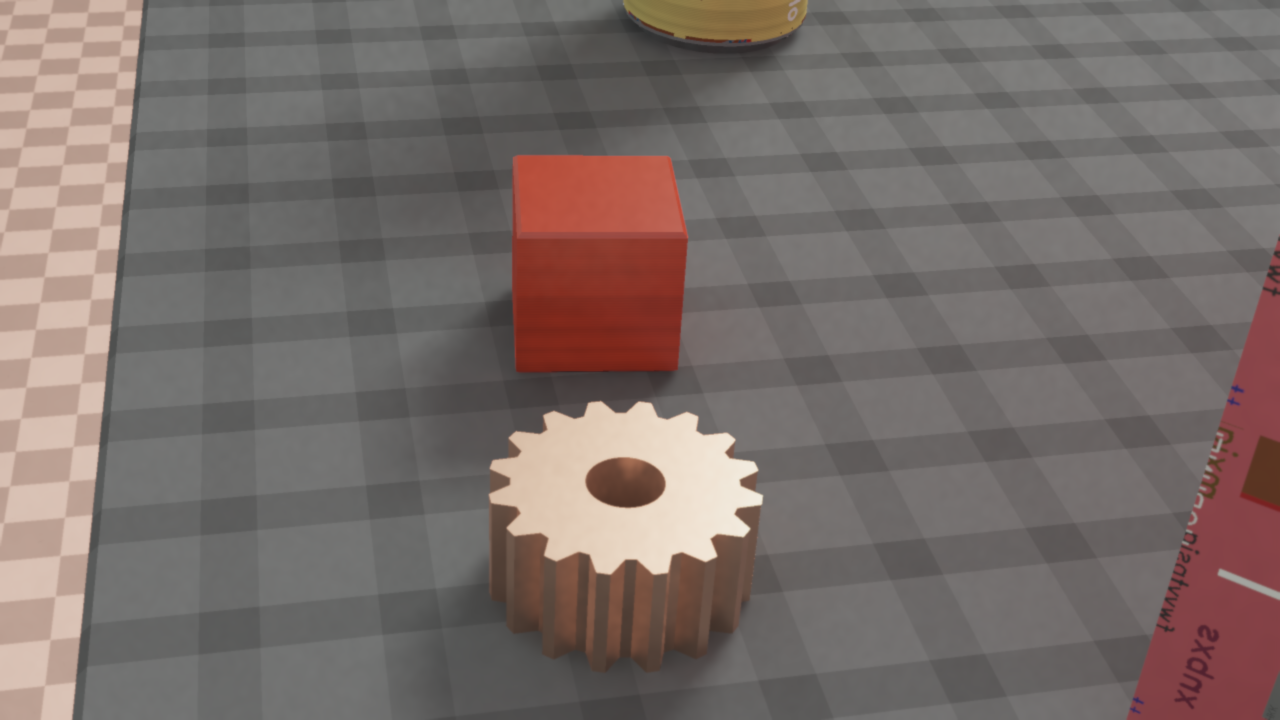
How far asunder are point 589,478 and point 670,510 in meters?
0.017

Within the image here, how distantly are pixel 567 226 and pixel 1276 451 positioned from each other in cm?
14.4

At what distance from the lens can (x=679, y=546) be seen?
25.6cm

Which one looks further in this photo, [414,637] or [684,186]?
[684,186]

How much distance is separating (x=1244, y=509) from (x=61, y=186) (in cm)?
188.9

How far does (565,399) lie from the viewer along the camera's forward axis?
32.2 centimetres

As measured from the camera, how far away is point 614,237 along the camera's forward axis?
31.2 cm

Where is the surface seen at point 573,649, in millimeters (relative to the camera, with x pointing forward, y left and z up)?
(265, 11, -47)

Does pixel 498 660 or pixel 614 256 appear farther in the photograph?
pixel 614 256

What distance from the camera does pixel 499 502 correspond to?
0.262m

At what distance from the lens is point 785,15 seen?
458 millimetres

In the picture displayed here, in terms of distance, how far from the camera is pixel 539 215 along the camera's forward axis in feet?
1.035

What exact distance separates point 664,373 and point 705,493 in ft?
0.220

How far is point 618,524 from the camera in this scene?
25.9 centimetres

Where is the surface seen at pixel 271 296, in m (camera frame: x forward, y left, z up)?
(0.347, 0.078, 0.013)

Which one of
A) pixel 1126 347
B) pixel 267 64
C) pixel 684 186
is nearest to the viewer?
pixel 1126 347

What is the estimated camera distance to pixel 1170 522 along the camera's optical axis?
300 millimetres
